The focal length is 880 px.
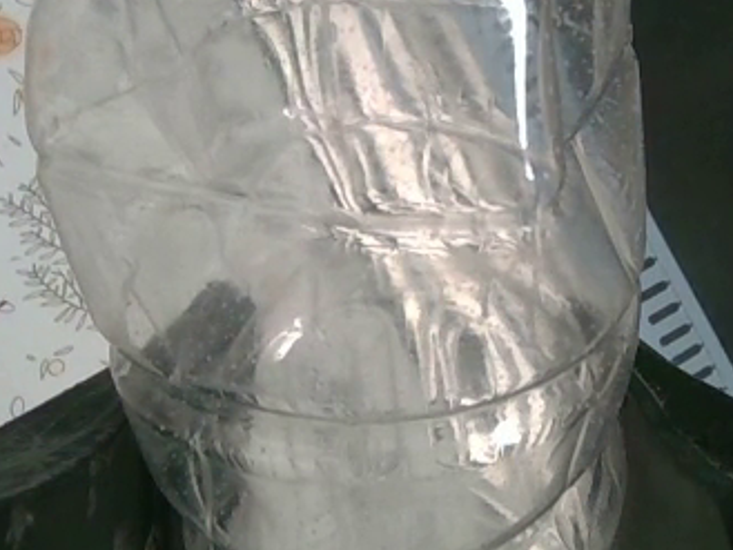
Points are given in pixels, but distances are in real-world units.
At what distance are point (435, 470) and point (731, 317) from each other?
0.37 m

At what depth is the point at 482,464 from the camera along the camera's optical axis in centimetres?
7.4

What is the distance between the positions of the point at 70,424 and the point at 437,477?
0.137 ft

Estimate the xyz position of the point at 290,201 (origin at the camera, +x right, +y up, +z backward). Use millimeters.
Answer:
(-6, 6, -72)

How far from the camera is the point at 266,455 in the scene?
0.243ft

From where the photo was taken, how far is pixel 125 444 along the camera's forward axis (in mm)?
91

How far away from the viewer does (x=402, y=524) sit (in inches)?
2.96

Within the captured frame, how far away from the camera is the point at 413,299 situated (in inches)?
2.81

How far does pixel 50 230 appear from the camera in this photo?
0.34 metres

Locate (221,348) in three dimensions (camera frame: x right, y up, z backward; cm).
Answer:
(-1.2, -0.6, -7.4)

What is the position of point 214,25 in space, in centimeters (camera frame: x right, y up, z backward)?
(-1.3, 2.1, -7.4)

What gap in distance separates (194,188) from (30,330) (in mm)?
289

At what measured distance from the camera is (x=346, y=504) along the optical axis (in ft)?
0.24

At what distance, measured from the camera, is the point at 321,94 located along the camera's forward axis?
0.237 feet

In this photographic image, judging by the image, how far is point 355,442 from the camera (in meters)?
0.07

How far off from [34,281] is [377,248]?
0.30 m

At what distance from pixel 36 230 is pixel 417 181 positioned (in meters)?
0.30

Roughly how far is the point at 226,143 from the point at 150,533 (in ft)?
0.15
